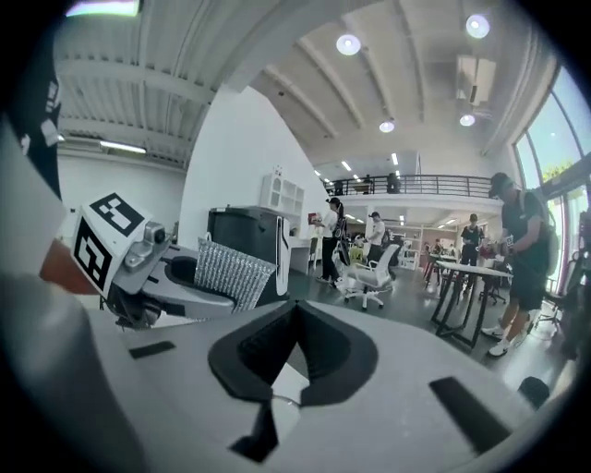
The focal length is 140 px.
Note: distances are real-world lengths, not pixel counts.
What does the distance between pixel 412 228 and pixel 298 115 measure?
19.687ft

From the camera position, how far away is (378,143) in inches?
172.25

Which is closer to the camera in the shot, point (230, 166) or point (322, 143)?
point (230, 166)

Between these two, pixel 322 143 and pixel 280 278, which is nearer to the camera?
pixel 280 278

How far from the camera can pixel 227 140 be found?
1.437 m

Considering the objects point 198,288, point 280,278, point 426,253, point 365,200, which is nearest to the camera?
point 198,288

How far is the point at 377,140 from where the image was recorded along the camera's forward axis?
4359mm

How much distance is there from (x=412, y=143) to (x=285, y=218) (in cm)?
562.3

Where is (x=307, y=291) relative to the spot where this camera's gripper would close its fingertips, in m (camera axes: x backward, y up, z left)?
(-1.931, -0.865, -0.157)

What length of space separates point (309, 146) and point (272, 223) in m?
6.363

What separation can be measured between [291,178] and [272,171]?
0.552 m

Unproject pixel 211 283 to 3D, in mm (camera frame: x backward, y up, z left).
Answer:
(-134, -57, 96)

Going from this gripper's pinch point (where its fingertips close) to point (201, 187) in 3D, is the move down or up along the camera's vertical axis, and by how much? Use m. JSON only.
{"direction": "up", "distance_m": 0.540}

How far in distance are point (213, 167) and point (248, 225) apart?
0.981 m

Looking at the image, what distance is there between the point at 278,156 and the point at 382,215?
4.509 metres

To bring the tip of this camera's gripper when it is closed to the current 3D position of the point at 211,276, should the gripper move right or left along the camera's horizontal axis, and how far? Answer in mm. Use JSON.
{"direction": "left", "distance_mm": 88}

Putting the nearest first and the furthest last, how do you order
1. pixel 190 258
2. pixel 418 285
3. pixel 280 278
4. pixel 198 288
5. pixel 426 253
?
pixel 198 288
pixel 190 258
pixel 280 278
pixel 418 285
pixel 426 253

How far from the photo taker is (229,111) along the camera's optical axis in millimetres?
1264

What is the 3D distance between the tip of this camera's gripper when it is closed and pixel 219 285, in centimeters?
8.7

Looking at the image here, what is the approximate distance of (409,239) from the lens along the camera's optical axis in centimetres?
417.2

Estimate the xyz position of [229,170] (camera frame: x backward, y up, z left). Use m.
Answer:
(-1.625, 0.816, 0.908)

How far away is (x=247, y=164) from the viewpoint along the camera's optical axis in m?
1.978

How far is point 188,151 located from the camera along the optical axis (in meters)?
2.395

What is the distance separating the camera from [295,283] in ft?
7.533

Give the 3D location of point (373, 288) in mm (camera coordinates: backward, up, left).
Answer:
(-2051, -945, -1257)

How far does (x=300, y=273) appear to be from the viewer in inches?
110.72

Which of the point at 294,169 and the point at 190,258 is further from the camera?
the point at 294,169
